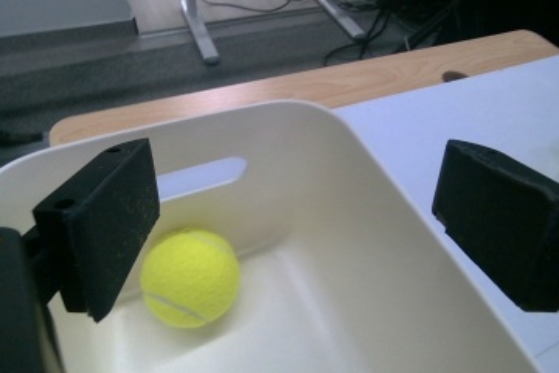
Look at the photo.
(1) What's the actual width across the ball?
Solution: Measured across, the ball comes to 6.5 cm.
(2) Tell me how far into the scene the ball sits, measured from the camera.
Solution: In this image, the depth of the ball is roughly 21.1 cm.
